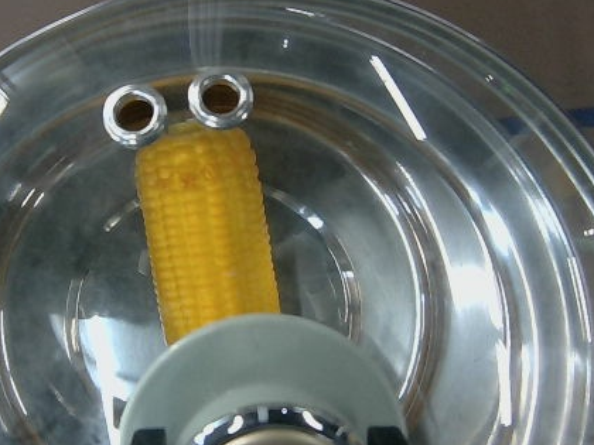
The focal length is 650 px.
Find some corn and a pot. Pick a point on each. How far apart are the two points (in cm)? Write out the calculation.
Corn: pixel (195, 175), depth ≈ 23.5 cm
Pot: pixel (450, 228), depth ≈ 24.4 cm
Difference across the image ≈ 9.7 cm
Depth difference = 24.4 − 23.5 = 0.9 cm
Straight-line distance = √(difference across the image² + depth difference²) = √(9.7² + 0.9²) = 9.7 cm
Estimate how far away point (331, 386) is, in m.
0.151
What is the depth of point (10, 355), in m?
0.249
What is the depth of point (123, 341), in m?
0.277
